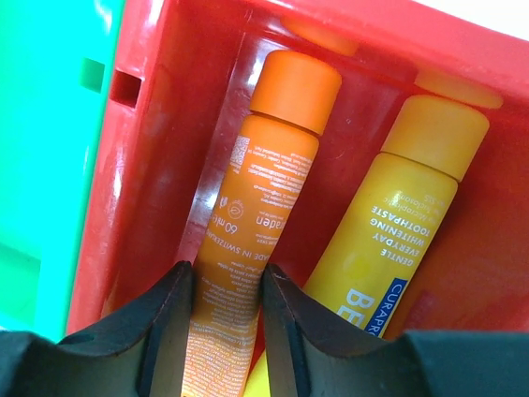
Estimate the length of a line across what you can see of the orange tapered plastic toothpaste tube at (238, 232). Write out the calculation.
Real size: about 2.5 cm
Edges: (209, 223), (276, 244)
Size in the image = sqrt((276 - 209)^2 + (244 - 223)^2) = 70 px
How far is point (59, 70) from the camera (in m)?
0.161
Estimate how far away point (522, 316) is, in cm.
9.9
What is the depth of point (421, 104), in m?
0.111
